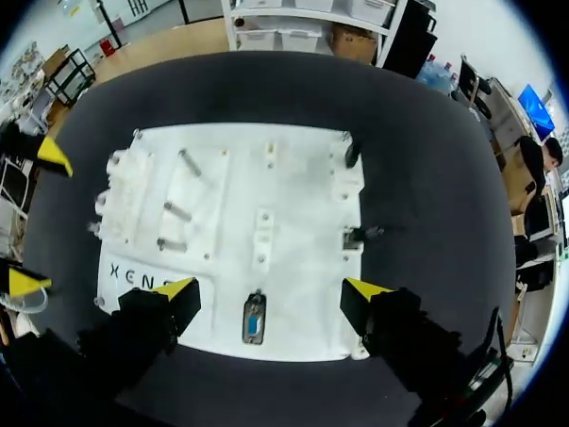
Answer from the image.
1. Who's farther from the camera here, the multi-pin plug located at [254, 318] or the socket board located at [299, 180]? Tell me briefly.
The socket board, by depth.
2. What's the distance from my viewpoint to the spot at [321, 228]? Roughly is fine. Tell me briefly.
About 19 centimeters.
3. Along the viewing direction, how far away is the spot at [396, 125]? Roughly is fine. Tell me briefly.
Somewhere near 24 centimeters.
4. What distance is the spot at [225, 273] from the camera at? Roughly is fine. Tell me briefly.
Roughly 17 centimeters from the viewpoint.
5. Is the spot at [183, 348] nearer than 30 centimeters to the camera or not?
yes
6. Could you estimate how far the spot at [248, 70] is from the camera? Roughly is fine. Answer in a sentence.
It's roughly 26 centimeters from the lens.
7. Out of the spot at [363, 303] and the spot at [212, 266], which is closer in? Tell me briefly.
Closer: the spot at [363, 303]
